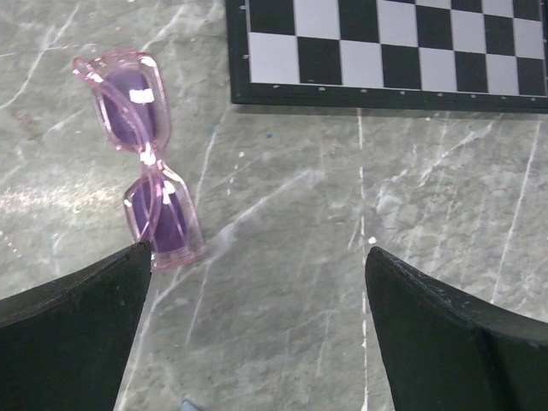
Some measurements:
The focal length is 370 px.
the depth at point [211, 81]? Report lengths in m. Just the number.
0.27
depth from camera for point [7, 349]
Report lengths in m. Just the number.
0.07
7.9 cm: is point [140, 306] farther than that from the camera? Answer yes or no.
Yes.
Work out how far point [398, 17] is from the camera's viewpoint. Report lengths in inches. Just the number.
12
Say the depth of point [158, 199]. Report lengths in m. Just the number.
0.24
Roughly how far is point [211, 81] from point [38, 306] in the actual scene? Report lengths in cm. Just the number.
22
